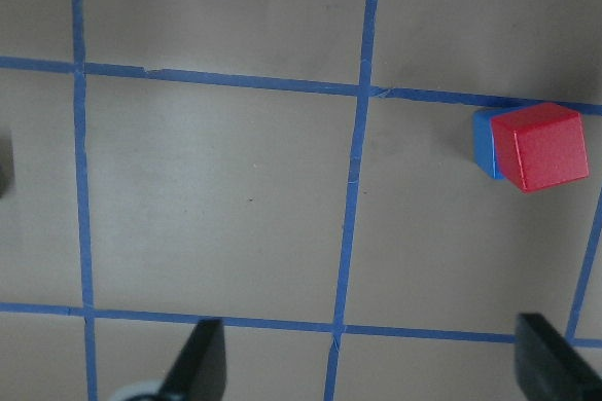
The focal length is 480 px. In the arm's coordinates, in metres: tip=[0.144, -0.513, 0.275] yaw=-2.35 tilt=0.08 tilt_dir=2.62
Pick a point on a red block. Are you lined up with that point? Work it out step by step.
Red block: pixel (538, 139)
Where the gripper would land: (338, 160)
Gap right in the picture ≈ 0.138 m
Gap up in the picture ≈ 0.030 m
Picture right, in the arm's axes = (cos(yaw), sin(yaw)) = (cos(-2.35), sin(-2.35)) = (-0.703, -0.711)
Picture up, in the arm's axes = (-sin(yaw), cos(yaw)) = (0.711, -0.703)
Move = gap right * picture right + gap up * picture up = 0.138 * (-0.703, -0.711) + 0.030 * (0.711, -0.703) = (-0.076, -0.119) m
New position = tip + move = (0.144, -0.513) + (-0.076, -0.119) = (0.068, -0.632) m
Distance to move = sqrt((-0.076)^2 + (-0.119)^2) = 0.141 m
Lined up (within 0.02 m)? 0.141 >= 0.02, so no
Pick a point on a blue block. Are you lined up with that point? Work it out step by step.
Blue block: pixel (484, 138)
Where the gripper would land: (338, 160)
Gap right in the picture ≈ 0.122 m
Gap up in the picture ≈ 0.020 m
Picture right, in the arm's axes = (cos(yaw), sin(yaw)) = (cos(-2.35), sin(-2.35)) = (-0.703, -0.711)
Picture up, in the arm's axes = (-sin(yaw), cos(yaw)) = (0.711, -0.703)
Move = gap right * picture right + gap up * picture up = 0.122 * (-0.703, -0.711) + 0.020 * (0.711, -0.703) = (-0.072, -0.101) m
New position = tip + move = (0.144, -0.513) + (-0.072, -0.101) = (0.072, -0.614) m
Distance to move = sqrt((-0.072)^2 + (-0.101)^2) = 0.124 m
Lined up (within 0.02 m)? 0.124 >= 0.02, so no
